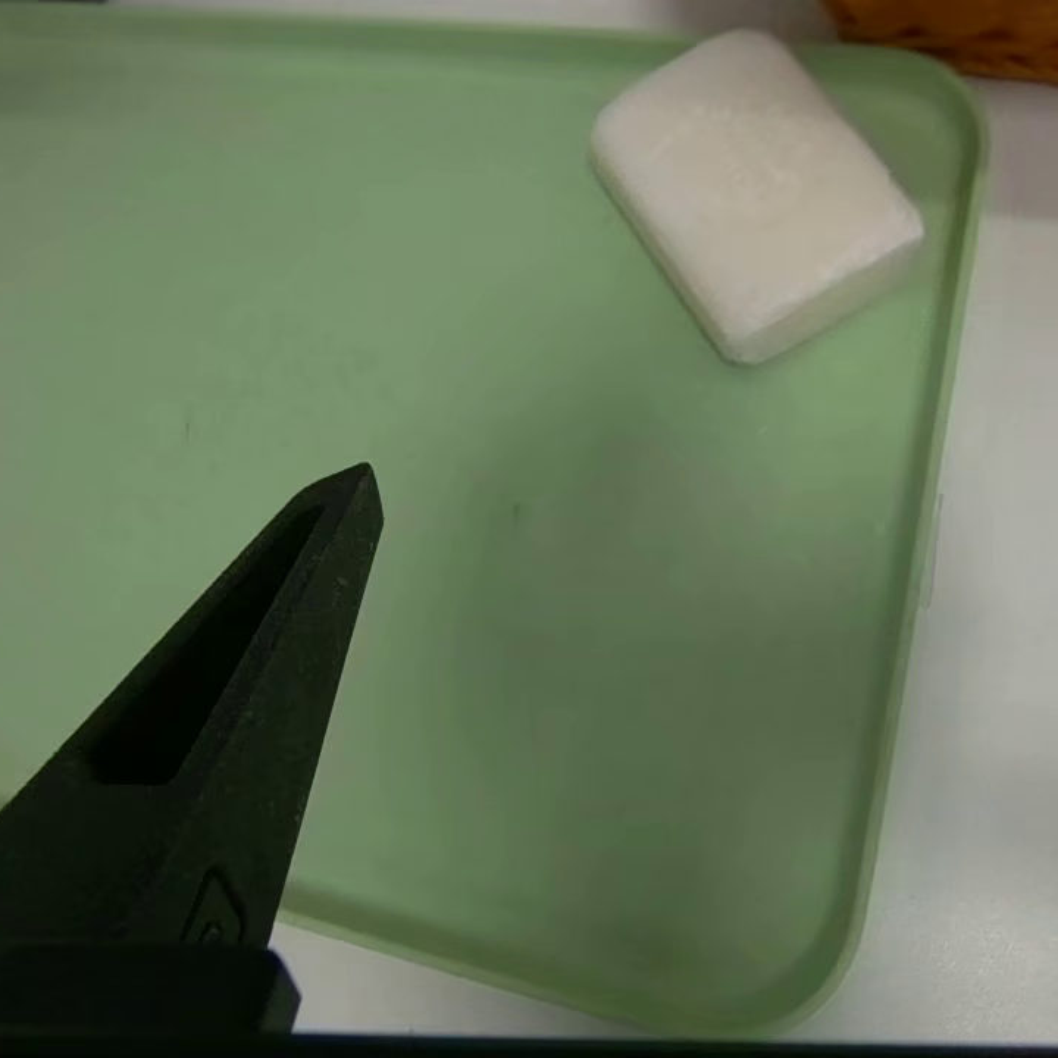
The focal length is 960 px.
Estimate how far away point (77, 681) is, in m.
0.273
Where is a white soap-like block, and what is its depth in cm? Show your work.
Location: (757, 193)
Edge pixels: (669, 64), (844, 318)
Apparent span = sqrt((844 - 669)**2 + (318 - 64)**2) = 308 px
Physical span ~ 8.5 cm
Distance from the camera = focal length * physical span / apparent span = 960 * 8.5 / 308 = 26.5 cm
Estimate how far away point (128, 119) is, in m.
0.332
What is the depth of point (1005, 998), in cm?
21.3
